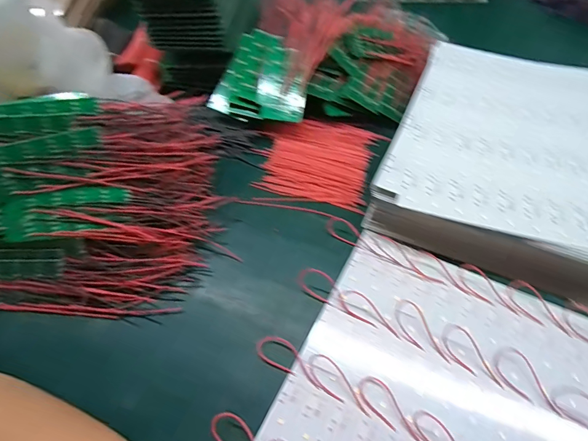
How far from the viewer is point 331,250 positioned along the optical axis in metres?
0.399

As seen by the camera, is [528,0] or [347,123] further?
[528,0]

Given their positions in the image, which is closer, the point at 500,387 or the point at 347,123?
the point at 500,387

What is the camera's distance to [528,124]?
40.0 centimetres

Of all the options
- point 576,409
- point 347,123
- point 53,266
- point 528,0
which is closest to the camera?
point 576,409

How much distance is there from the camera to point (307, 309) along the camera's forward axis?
0.370 m

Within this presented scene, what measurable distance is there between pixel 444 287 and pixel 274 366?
176mm

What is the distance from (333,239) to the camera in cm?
40.5

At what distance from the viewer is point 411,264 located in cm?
38.0

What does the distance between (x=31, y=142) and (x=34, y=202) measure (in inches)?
2.15

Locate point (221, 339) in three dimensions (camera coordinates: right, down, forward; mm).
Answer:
(-64, 107, 361)

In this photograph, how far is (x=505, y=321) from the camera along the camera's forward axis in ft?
1.116

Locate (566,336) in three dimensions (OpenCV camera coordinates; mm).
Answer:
(246, 105, 329)

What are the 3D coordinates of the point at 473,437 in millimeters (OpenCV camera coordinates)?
(143, 172, 300)

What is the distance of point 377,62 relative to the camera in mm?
516

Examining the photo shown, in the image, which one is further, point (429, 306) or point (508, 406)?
point (429, 306)

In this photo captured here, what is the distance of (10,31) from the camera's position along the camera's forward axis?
43.1cm

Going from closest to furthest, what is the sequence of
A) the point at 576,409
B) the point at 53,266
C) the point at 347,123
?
the point at 576,409
the point at 53,266
the point at 347,123

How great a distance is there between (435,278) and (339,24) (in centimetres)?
33.8

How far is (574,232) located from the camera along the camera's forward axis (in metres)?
0.322

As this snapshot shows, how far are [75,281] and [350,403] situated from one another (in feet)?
0.903

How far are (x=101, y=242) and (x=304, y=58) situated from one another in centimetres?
30.7

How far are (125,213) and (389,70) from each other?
1.254ft
